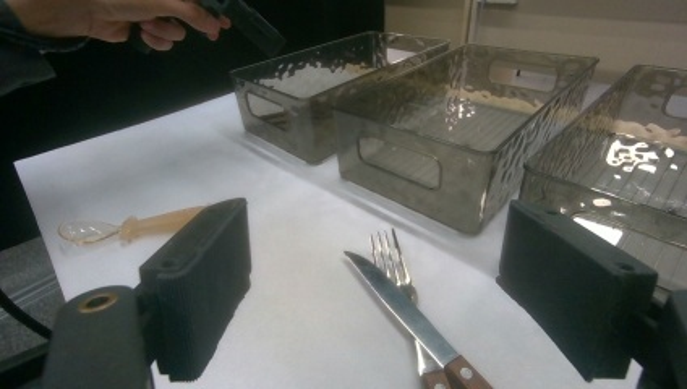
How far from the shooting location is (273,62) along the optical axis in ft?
1.52

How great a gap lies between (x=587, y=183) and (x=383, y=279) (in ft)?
0.73

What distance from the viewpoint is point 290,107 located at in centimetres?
35.9

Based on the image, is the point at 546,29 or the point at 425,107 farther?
the point at 546,29

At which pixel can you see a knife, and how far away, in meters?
[405, 312], 0.218 meters

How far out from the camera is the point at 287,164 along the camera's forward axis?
39.4cm

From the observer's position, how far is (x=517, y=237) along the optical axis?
3.71 inches

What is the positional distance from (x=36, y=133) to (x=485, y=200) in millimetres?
1189

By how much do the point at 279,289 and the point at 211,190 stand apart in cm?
16.0

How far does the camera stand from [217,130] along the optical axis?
1.575 feet

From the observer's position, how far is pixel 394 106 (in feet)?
1.29

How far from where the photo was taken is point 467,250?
268mm

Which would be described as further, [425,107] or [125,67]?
[125,67]

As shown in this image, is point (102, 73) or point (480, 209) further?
point (102, 73)

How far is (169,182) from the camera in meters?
0.38

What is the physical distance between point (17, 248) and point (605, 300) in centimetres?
180.0

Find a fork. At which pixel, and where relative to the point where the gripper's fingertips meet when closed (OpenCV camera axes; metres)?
(391,250), offset (0.029, 0.037, 0.162)

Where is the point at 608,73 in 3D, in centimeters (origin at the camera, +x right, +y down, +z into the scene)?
(96.3, -43.8, 126.7)

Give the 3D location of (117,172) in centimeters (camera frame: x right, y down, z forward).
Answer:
(-26.0, -2.5, 40.4)
